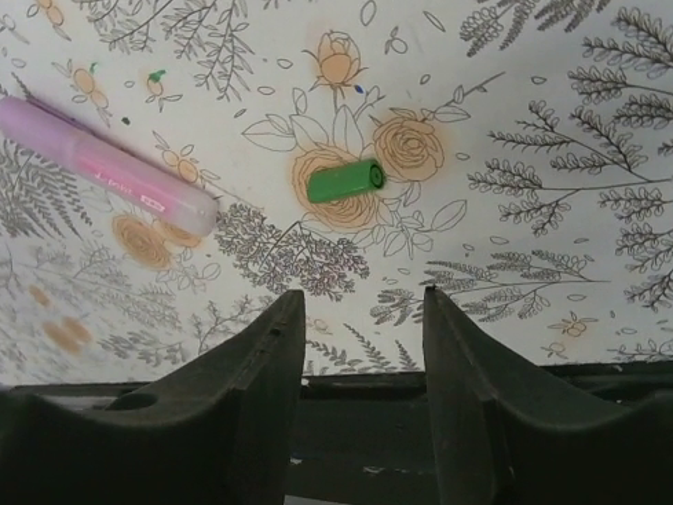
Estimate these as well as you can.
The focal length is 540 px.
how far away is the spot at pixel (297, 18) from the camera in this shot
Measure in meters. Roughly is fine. 0.18 meters.
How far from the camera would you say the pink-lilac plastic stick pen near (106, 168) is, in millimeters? Approximately 258 millimeters.
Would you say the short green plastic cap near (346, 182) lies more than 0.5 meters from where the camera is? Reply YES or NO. NO
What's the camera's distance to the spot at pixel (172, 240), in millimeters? Depth: 299 millimeters.
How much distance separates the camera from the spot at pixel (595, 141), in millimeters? The spot at pixel (595, 141) sits about 159 millimeters away.
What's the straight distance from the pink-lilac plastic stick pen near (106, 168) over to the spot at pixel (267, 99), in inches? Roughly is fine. Around 4 inches.
